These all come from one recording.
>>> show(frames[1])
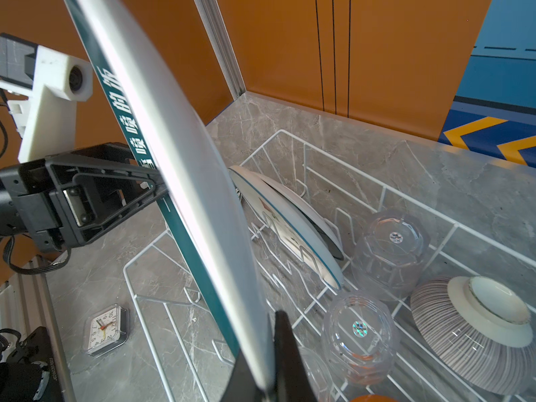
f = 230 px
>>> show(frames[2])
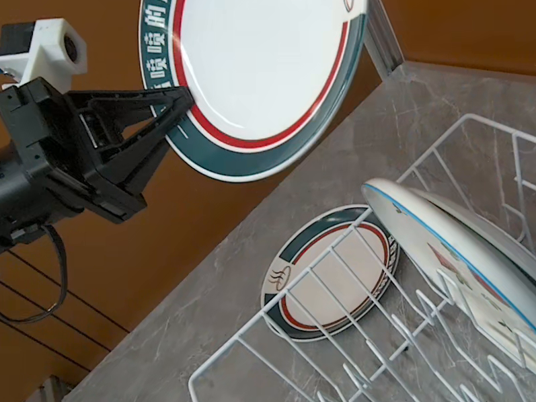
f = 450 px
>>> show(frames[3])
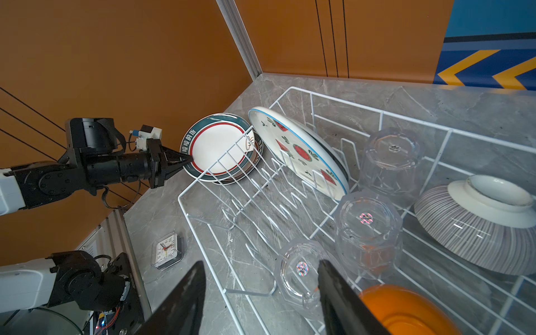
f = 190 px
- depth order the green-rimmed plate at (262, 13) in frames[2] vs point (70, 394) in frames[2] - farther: point (70, 394) in frames[2]
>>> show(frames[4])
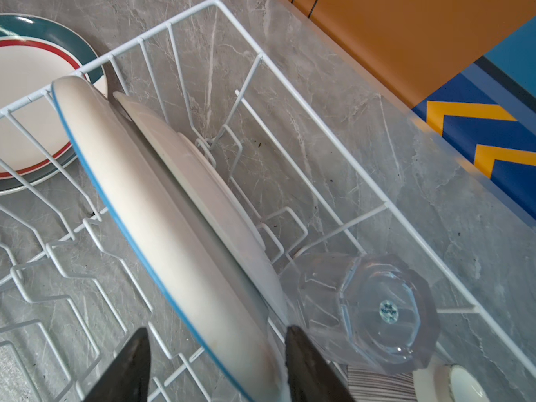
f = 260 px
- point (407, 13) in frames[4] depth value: 13.9 inches
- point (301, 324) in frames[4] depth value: 8.3 inches
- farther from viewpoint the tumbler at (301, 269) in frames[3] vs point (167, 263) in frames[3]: point (167, 263) in frames[3]
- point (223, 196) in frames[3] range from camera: 18.8 inches
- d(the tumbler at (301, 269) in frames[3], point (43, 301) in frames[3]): 16.5 inches
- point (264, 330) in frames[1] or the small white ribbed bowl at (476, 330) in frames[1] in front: point (264, 330) in frames[1]
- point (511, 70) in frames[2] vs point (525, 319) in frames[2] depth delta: 17.1 inches
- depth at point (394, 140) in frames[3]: 9.9 inches
